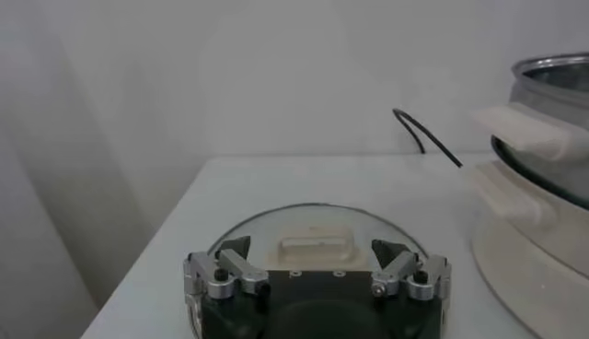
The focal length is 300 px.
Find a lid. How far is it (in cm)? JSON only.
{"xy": [307, 237], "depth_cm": 31.1}
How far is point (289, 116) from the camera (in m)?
0.596
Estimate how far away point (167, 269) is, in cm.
37.5
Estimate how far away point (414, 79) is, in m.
0.554
